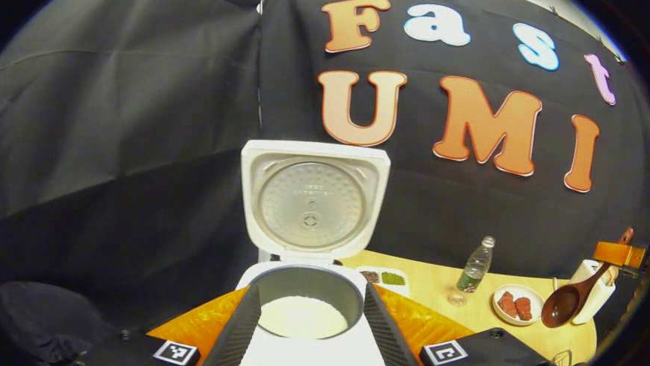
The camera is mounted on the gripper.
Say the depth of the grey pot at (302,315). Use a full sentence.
The grey pot at (302,315) appears at a camera distance of 414 mm.

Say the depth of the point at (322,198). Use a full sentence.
The point at (322,198) appears at a camera distance of 413 mm.

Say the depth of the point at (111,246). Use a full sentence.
The point at (111,246) appears at a camera distance of 435 mm.

